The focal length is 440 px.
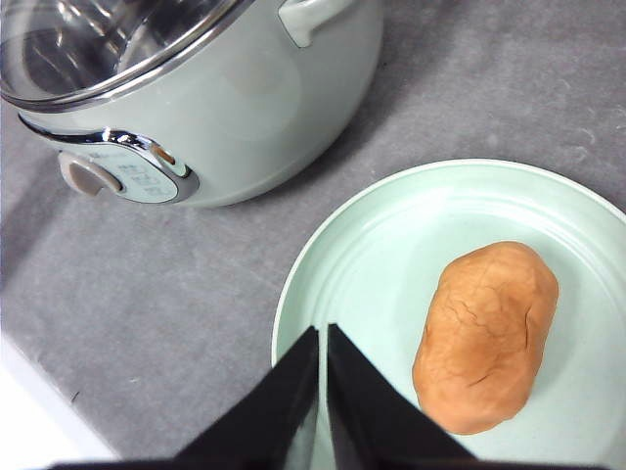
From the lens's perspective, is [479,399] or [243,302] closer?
[479,399]

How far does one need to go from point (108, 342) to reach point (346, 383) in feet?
0.96

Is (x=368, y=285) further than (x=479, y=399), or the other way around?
(x=368, y=285)

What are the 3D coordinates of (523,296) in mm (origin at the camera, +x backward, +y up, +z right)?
(-188, -26, 85)

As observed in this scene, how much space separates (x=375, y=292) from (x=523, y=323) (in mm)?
97

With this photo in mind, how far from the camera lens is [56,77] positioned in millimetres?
304

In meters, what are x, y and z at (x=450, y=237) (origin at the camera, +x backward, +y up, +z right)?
(-0.260, -0.002, 0.076)

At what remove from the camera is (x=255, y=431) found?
0.07m

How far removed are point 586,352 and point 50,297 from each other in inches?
15.14

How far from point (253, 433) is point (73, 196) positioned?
1.321 feet

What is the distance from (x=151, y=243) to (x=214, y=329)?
98 mm

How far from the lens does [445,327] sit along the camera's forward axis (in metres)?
0.19

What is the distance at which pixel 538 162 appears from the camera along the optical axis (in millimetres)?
264

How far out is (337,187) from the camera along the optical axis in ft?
1.01

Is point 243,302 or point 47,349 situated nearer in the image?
point 243,302

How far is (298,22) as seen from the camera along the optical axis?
0.21 metres

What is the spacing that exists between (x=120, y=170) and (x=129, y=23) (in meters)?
0.19

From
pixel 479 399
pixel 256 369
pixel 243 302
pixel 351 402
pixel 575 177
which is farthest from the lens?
pixel 243 302

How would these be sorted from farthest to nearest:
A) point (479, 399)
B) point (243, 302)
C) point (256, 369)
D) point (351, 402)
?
point (243, 302) → point (256, 369) → point (479, 399) → point (351, 402)

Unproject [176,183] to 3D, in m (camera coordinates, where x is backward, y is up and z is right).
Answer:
(-0.266, 0.030, -0.087)

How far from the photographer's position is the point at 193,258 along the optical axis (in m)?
0.33

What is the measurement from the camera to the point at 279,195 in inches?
12.72

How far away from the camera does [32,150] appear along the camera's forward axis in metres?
0.46
